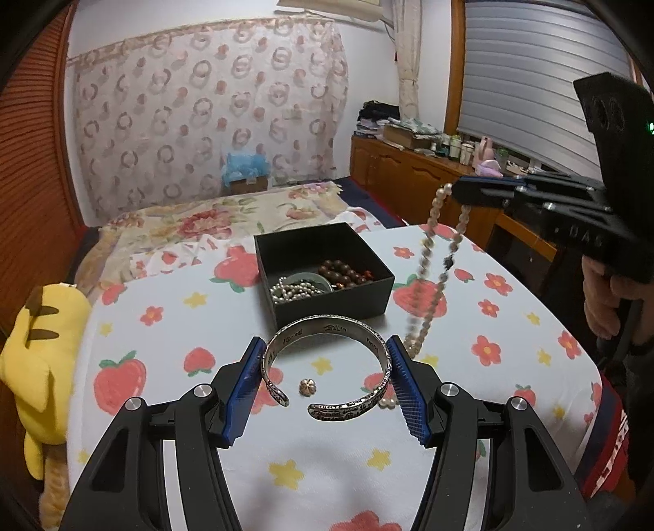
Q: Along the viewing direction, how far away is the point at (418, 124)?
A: Maybe 1.521 m.
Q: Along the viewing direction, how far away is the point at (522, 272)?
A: Maybe 1.162 m.
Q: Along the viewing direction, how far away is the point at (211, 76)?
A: Maybe 1.270 m.
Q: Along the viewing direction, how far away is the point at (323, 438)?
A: Maybe 0.176 m.
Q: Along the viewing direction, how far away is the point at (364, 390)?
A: Maybe 0.215 m.
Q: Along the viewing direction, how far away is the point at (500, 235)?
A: Maybe 1.185 m.
